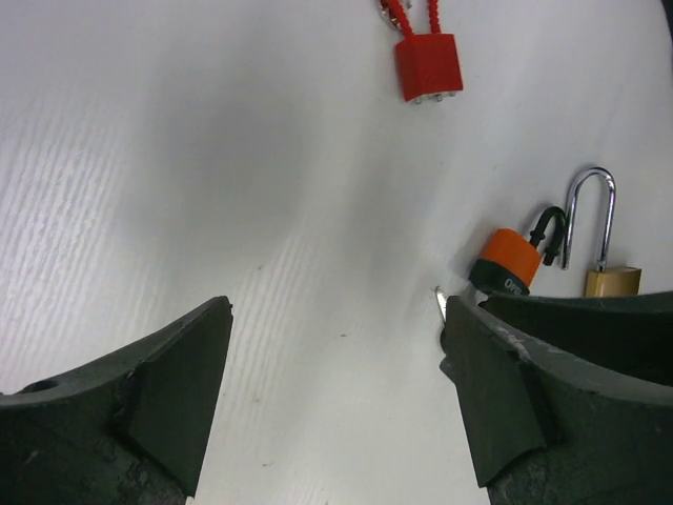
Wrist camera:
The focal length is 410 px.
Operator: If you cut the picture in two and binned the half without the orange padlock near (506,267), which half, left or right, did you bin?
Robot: left
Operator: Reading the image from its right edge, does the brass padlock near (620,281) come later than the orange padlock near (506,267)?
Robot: no
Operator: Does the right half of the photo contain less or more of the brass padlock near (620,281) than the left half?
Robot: more
